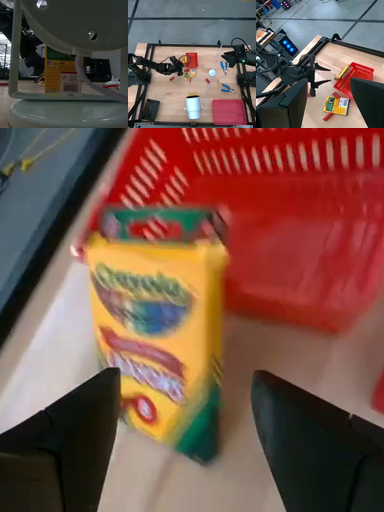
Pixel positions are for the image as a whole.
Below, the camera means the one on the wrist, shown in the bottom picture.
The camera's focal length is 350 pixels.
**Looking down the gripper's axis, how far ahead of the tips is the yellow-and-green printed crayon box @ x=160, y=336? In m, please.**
about 0.044 m

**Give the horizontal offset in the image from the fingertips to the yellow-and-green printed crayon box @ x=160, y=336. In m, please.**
0.007 m to the left

